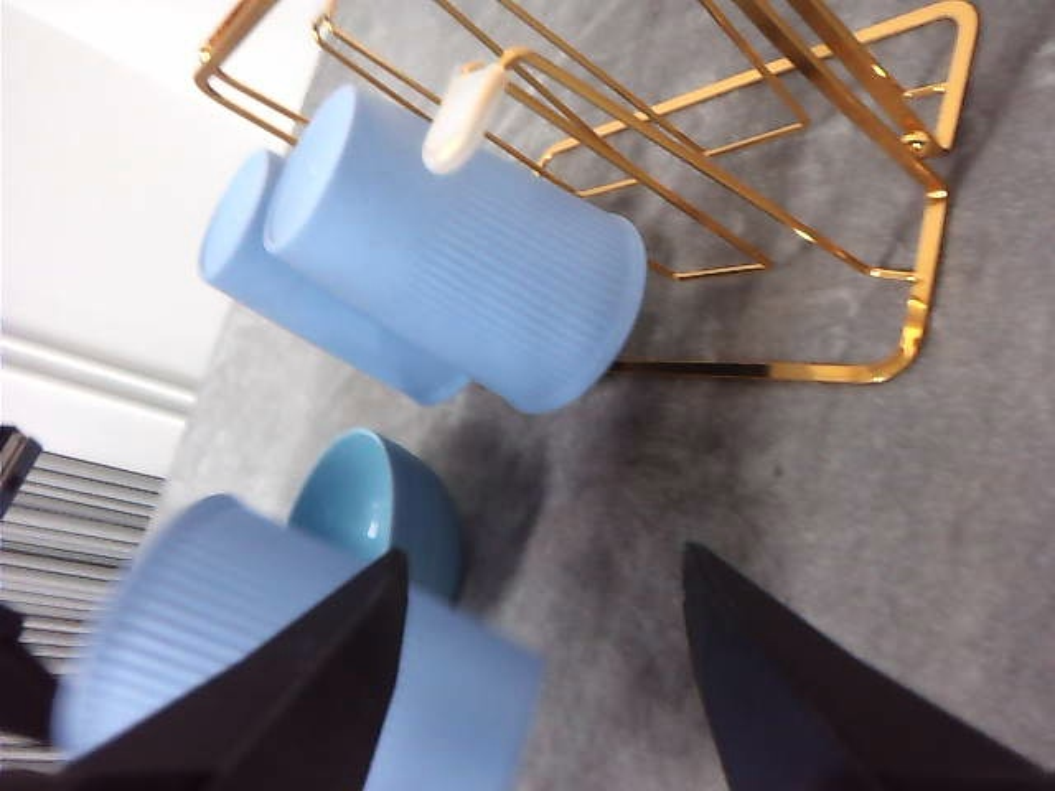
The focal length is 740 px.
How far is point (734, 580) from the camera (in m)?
0.11
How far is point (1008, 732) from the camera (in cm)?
17.1
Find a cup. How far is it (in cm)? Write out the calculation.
Location: (482, 262)
Edge pixels: (285, 168), (623, 339)
Size in the image = sqrt((623 - 285)**2 + (339 - 168)**2) = 379 px
Physical size ~ 12.3 cm
Distance = focal length * physical size / size in the image = 740 * 12.3 / 379 = 24.0 cm
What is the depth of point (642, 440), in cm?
29.0
